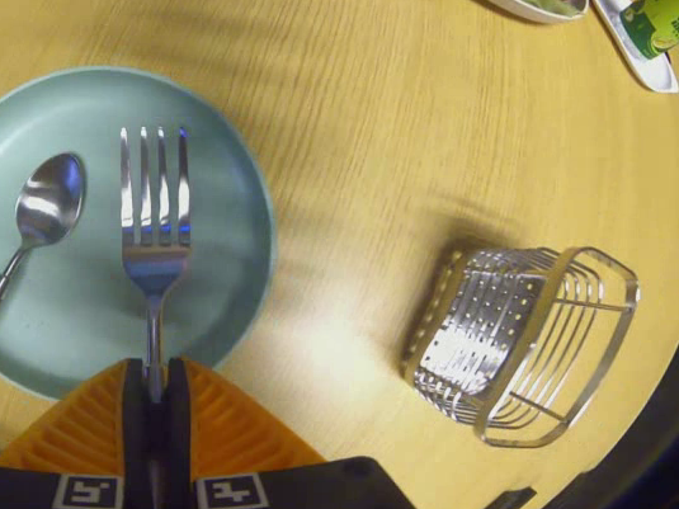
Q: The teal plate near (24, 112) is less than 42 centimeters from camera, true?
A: Yes
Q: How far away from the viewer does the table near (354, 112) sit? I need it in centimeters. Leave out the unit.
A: 24.1
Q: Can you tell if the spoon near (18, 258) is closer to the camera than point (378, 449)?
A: Yes
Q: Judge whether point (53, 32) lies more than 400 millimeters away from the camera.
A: No
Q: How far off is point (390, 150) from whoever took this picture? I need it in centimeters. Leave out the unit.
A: 24.6
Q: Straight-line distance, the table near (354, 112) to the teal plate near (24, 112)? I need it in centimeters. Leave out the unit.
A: 19.8
